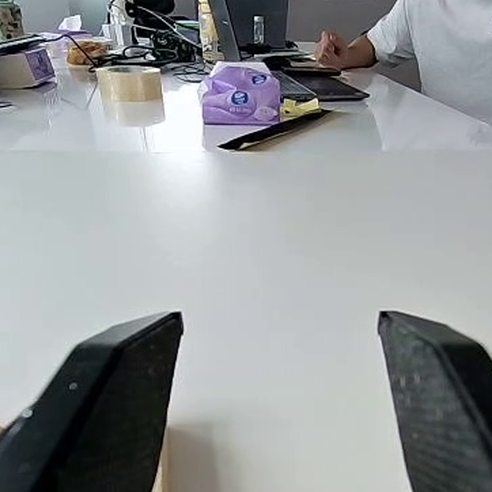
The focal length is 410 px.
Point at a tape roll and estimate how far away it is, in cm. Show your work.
Location: (120, 83)
Edge pixels: (98, 84), (161, 84)
Size in the image = 161 - 98 = 63 px
Real size ≈ 10.5 cm
Distance from the camera = focal length · real size / size in the image = 410 · 10.5 / 63 = 68.3 cm
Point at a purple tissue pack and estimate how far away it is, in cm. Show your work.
Location: (241, 94)
Edge pixels: (199, 93), (280, 93)
Size in the image = 280 - 199 = 81 px
Real size ≈ 11.6 cm
Distance from the camera = focal length · real size / size in the image = 410 · 11.6 / 81 = 58.7 cm
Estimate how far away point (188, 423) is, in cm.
17.9
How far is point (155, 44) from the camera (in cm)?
107.9
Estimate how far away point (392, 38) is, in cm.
102.6
